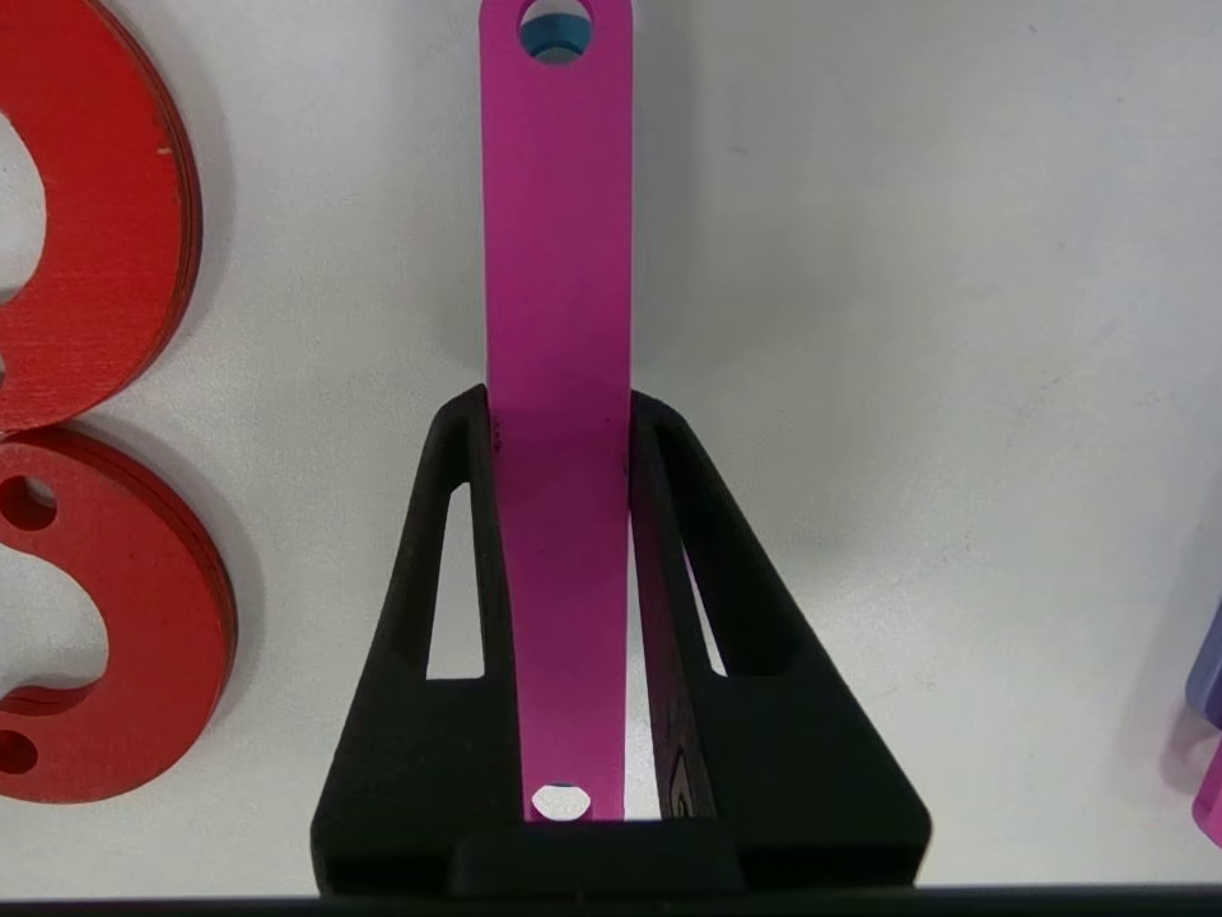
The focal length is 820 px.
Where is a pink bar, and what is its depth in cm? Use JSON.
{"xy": [555, 255], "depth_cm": 10.5}
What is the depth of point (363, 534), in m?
0.141
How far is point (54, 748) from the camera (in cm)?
14.7
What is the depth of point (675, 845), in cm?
6.0
